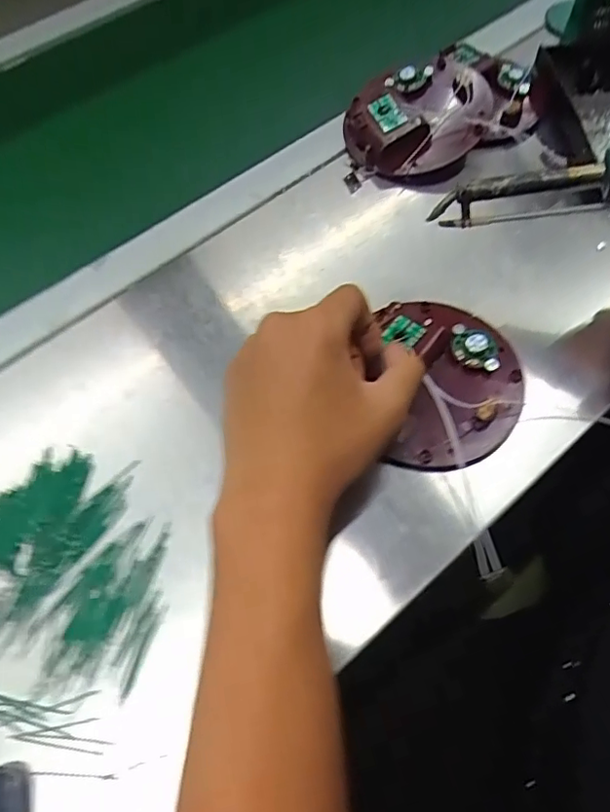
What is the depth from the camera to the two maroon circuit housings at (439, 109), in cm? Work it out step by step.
Opposite edges: (348, 156), (532, 77)
Physical span across the view ≈ 16.9 cm
Span in pixels = √((532 − 348)² + (156 − 77)²) = 200 px
Focal length ≈ 570 px
Distance from the camera = focal length × physical span / span in pixels = 570 × 16.9 / 200 = 48.2 cm
